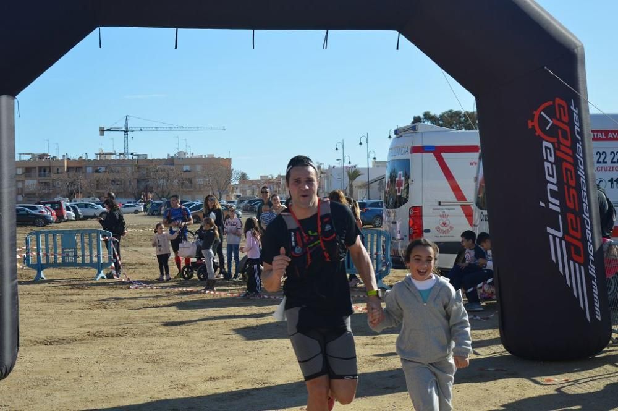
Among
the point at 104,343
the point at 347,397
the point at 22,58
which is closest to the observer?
the point at 347,397

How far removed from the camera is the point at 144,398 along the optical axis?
21.1 feet

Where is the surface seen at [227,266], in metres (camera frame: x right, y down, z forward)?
(-1.83, 1.37, 16.05)

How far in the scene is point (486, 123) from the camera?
741cm

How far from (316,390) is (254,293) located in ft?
28.1

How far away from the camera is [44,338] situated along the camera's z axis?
30.0 ft

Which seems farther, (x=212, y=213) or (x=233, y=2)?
(x=212, y=213)

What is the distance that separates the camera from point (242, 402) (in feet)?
20.6

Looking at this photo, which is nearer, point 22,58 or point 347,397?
point 347,397

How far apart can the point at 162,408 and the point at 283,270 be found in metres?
2.42

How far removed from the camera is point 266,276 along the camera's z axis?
4535 mm

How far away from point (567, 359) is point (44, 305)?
8.87 metres

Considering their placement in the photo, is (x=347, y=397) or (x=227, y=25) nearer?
(x=347, y=397)

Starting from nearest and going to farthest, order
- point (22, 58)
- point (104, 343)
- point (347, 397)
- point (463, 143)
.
point (347, 397) < point (22, 58) < point (104, 343) < point (463, 143)

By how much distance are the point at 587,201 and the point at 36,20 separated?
18.3ft

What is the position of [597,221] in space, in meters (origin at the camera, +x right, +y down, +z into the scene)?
(2.91, 0.16, 7.16)

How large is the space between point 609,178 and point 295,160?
8.66 meters

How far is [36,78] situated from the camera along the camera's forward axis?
7.02 m

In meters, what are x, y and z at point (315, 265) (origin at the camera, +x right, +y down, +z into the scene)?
(0.04, 0.38, 4.54)

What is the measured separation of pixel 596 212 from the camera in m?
7.11

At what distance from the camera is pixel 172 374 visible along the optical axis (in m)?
7.31

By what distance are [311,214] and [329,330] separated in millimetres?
754

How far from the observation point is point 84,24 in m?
6.98
